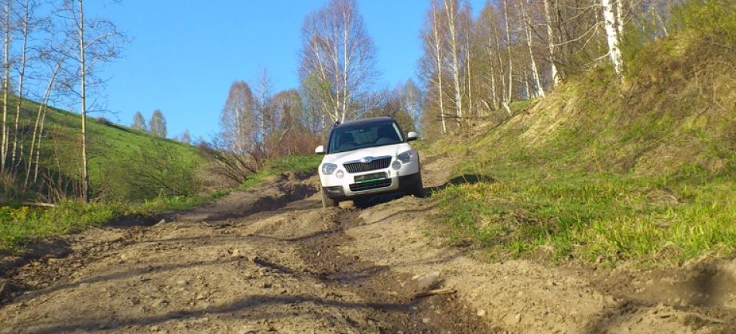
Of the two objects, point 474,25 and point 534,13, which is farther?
point 474,25

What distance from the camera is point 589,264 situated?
508 centimetres

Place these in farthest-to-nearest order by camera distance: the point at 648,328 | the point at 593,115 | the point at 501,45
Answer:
1. the point at 501,45
2. the point at 593,115
3. the point at 648,328

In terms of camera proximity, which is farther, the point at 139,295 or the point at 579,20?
the point at 579,20

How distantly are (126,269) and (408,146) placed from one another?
6101 millimetres

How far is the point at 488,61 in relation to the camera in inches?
1532

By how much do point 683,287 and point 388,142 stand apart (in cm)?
741

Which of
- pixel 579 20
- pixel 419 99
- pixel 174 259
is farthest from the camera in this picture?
pixel 419 99

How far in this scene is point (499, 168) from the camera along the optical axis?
15.9 metres

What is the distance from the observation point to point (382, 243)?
298 inches

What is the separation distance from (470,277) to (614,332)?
5.66 ft

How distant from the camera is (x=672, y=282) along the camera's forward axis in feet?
14.1

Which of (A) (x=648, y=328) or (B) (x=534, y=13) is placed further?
(B) (x=534, y=13)

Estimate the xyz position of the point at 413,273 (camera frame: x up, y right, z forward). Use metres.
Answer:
(-1.08, 0.46, 5.92)

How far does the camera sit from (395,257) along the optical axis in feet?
22.2

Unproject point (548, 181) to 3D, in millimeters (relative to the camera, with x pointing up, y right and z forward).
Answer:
(-285, 3607, 11862)

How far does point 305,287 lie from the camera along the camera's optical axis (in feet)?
17.2

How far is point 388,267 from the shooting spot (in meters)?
6.38

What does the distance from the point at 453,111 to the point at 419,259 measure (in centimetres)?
3671

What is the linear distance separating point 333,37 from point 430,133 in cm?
2374

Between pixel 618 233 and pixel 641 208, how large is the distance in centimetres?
208

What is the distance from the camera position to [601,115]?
1628cm

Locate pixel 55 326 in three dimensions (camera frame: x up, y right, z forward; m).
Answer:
(-1.19, -2.33, 4.22)
